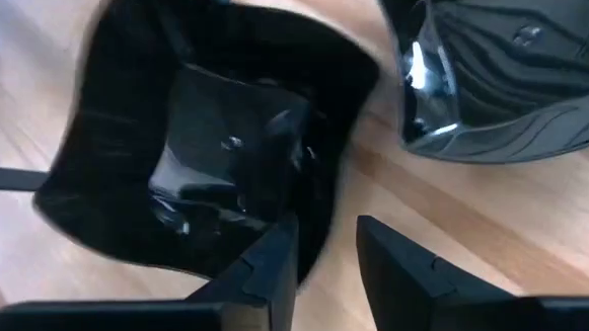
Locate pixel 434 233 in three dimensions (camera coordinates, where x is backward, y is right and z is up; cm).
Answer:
(-10.9, 4.7, -2.3)

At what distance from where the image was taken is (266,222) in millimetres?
127

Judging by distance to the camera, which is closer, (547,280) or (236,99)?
(547,280)

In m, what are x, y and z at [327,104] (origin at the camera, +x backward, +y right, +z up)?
(-0.124, 0.013, 0.023)

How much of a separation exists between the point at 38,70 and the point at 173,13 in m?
0.125

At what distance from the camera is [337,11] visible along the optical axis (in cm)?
13.3

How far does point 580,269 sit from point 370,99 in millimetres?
83

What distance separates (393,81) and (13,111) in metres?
0.227

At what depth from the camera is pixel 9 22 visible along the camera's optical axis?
0.219 meters

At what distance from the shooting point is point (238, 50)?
0.439 ft

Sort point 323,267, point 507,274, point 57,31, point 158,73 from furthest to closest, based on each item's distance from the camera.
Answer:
point 57,31, point 158,73, point 323,267, point 507,274

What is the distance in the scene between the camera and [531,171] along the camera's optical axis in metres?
0.100

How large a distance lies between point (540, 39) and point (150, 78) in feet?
0.469

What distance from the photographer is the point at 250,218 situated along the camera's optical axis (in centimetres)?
12.9

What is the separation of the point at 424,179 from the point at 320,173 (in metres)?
0.036

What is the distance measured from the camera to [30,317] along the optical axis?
0.115 ft

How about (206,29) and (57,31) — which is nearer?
(206,29)

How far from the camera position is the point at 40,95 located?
0.198m

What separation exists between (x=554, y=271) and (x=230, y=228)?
4.29 inches

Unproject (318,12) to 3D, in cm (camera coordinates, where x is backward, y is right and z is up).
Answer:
(-13.6, 1.0, 6.3)

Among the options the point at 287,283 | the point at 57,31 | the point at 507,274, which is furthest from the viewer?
the point at 57,31

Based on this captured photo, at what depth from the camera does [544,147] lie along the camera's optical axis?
0.095 m
